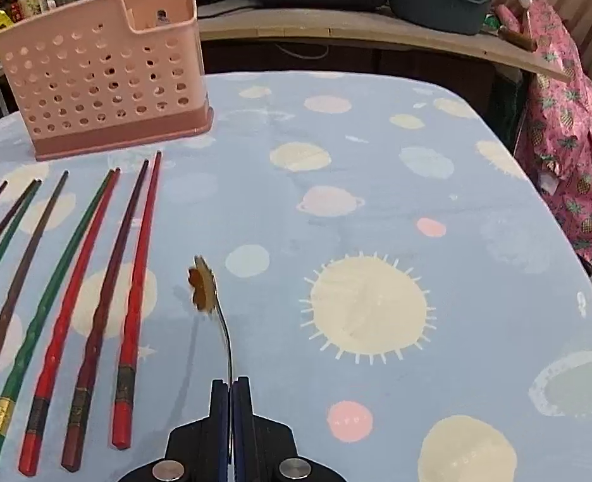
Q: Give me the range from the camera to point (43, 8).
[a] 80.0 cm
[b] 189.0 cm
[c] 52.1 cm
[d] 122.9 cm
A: [a]
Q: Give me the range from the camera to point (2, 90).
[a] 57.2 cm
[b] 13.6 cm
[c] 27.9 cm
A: [a]
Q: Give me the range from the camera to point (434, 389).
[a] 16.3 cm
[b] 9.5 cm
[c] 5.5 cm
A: [a]
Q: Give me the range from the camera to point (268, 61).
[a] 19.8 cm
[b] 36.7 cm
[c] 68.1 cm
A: [c]
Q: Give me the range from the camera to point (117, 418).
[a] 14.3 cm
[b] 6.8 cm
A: [a]
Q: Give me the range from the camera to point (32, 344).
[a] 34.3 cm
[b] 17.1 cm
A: [b]
